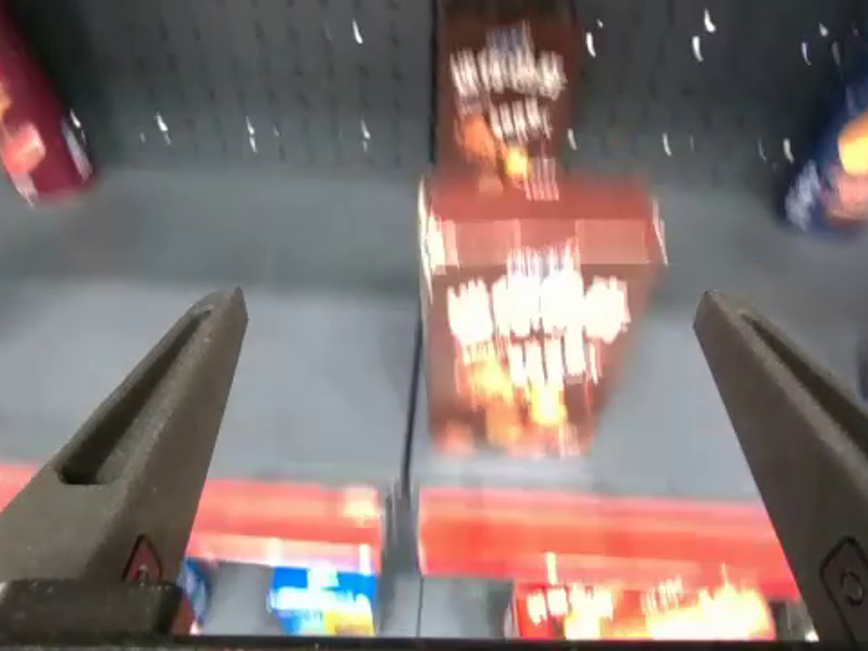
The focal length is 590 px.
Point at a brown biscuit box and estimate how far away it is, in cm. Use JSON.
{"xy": [537, 268], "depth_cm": 23.7}
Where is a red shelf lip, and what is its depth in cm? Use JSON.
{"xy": [537, 536], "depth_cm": 33.0}
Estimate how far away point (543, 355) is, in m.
0.280
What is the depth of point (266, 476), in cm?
32.8
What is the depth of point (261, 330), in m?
0.398
